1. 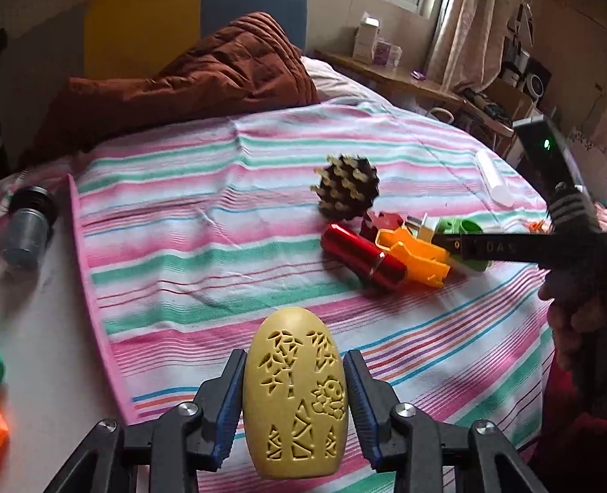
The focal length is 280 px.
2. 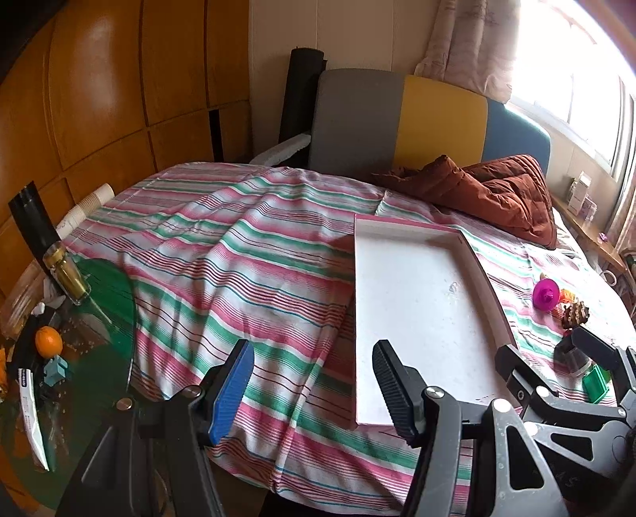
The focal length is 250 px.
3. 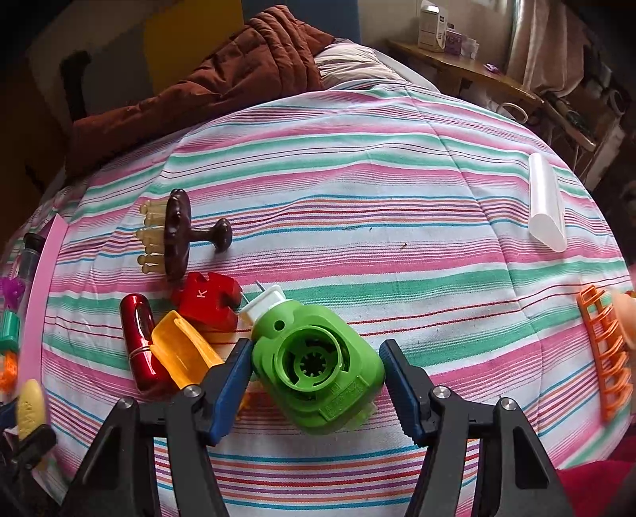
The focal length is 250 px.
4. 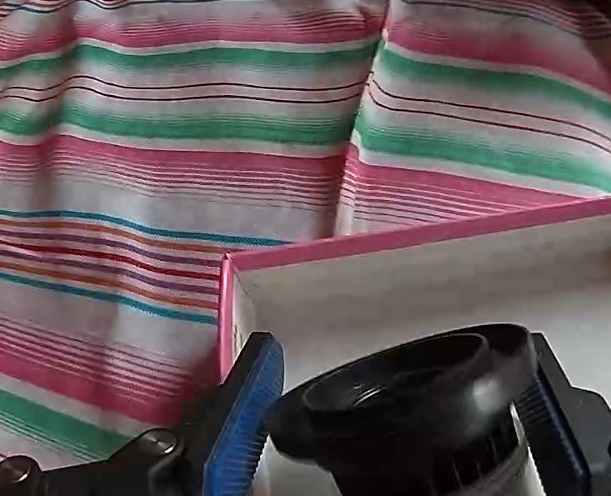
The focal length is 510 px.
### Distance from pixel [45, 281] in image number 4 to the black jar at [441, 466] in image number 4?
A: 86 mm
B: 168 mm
B

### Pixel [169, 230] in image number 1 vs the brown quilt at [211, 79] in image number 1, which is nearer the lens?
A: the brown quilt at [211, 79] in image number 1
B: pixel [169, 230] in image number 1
B

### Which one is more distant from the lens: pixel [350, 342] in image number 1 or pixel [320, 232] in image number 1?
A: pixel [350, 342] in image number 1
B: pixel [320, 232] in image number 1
B

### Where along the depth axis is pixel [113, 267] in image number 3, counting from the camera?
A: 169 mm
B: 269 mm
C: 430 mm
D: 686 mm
A

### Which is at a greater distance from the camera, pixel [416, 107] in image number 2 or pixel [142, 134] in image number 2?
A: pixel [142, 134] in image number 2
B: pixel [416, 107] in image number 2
B

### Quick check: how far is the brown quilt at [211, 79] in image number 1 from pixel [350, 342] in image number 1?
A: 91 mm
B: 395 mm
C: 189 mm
B

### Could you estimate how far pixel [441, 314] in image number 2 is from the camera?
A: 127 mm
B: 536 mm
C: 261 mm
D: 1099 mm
C

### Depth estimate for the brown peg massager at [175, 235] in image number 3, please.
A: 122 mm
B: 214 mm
A

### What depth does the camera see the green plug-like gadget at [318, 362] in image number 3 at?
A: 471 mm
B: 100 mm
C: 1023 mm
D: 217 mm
B

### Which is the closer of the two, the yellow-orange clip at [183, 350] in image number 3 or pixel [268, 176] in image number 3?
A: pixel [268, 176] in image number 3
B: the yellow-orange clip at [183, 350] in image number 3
B

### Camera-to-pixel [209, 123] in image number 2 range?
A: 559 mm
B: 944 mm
B

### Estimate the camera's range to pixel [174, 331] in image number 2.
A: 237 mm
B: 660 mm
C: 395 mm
A

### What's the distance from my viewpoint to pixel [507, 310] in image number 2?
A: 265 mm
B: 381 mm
A

